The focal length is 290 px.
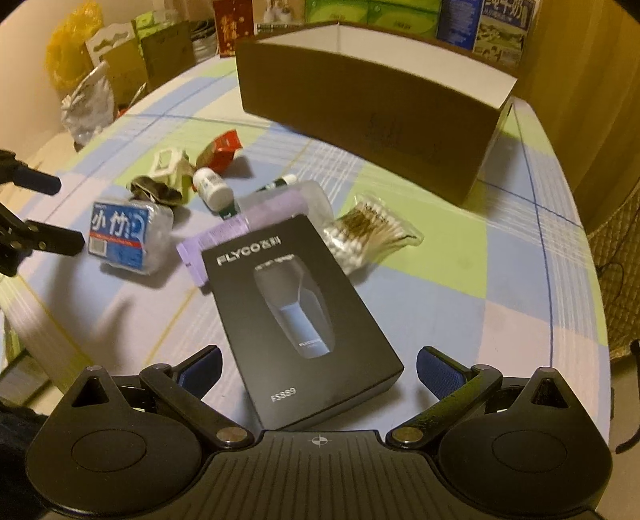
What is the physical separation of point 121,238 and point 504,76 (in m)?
0.516

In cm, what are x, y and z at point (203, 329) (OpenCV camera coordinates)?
(-8.3, 3.8, 20.2)

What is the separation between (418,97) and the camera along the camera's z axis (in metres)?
0.221

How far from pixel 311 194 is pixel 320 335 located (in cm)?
13.1

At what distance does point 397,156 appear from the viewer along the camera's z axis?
0.288 m

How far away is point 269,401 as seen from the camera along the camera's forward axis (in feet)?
0.441

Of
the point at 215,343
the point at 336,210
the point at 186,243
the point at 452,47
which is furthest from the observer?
the point at 452,47

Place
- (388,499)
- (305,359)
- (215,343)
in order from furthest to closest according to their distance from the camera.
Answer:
(215,343)
(305,359)
(388,499)

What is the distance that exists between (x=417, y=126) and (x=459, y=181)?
2.63 inches

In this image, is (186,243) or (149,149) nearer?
(186,243)

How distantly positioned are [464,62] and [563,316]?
38.4 centimetres

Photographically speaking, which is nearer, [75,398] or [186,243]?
[75,398]

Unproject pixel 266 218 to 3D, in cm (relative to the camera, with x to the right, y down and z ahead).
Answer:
(-4.0, -4.5, 22.5)

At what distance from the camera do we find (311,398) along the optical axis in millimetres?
135

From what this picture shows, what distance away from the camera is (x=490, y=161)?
33.3 centimetres

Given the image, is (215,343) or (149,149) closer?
(215,343)

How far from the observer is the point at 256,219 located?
22.3 centimetres

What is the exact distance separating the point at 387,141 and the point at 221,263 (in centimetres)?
21.2

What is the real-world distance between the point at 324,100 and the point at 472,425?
1.079 feet

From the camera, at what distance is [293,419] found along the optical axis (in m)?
0.129

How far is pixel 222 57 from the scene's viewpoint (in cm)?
56.0

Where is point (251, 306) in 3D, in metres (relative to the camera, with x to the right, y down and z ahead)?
(-0.038, 0.016, 0.164)

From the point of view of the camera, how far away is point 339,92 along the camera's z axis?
270 mm
